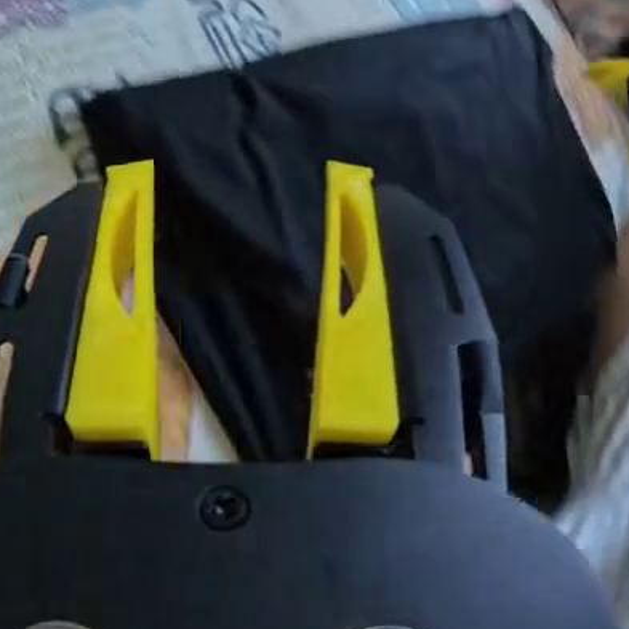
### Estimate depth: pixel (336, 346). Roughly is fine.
8 centimeters

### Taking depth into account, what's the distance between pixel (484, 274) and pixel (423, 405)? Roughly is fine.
37 centimeters

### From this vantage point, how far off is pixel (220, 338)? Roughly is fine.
28 centimeters

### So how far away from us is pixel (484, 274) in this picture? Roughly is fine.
41 centimeters

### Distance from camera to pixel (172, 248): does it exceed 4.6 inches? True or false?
true

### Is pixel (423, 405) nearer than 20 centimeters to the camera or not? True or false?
true

